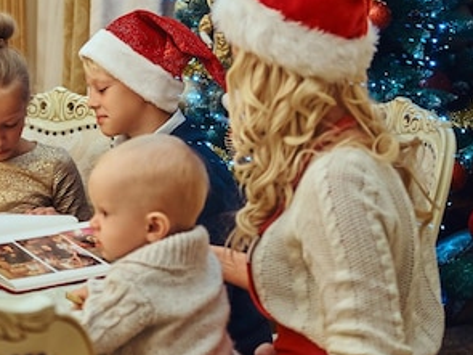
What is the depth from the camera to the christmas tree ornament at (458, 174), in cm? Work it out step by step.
Edge pixels: (458, 159), (453, 192)
Actual size across the view ≈ 9.7 cm
Apparent size = √((458 - 453)² + (192 - 159)²) = 33 px
Focal length ≈ 1150 px
Depth = focal length × actual size / apparent size = 1150 × 9.7 / 33 = 338.0 cm
